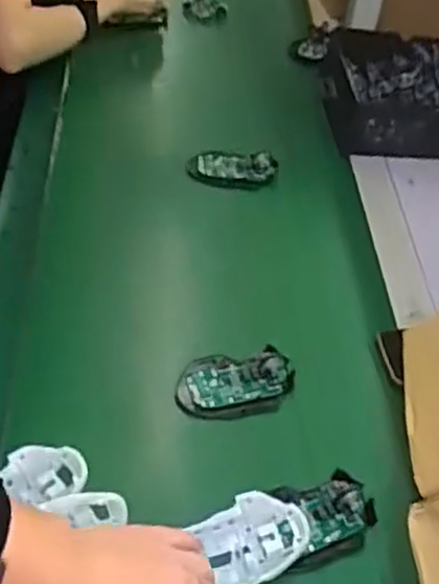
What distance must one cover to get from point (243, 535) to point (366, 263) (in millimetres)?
360

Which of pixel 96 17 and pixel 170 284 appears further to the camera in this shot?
pixel 96 17

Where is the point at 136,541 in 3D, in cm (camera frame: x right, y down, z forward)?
(-5.4, 16.2, 48.0)

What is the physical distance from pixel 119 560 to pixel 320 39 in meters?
0.950

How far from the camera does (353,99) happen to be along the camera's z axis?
1.004 m

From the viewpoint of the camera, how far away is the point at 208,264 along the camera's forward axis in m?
0.854

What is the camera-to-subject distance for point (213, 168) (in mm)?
959

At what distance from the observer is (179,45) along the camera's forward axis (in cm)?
123.2

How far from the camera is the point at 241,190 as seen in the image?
3.115 feet

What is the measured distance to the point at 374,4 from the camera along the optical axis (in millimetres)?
1060

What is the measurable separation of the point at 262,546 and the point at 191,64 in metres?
0.836

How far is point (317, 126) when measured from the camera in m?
1.007

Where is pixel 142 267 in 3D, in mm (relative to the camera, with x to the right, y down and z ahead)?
(-88, -28, 857)

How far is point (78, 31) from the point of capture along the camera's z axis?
1.079 meters

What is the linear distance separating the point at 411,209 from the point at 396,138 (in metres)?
0.100

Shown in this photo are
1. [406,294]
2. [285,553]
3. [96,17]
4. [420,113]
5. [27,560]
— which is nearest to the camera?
[27,560]

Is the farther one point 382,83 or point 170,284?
point 382,83

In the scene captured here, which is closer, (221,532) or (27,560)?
(27,560)

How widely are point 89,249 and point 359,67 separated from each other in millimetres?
469

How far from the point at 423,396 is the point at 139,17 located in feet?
2.783

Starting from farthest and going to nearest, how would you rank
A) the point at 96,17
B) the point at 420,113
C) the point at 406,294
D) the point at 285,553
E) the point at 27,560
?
the point at 96,17
the point at 420,113
the point at 406,294
the point at 285,553
the point at 27,560

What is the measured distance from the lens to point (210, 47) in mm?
1222

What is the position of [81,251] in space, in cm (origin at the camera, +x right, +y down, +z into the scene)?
(-16.4, -4.8, 88.6)
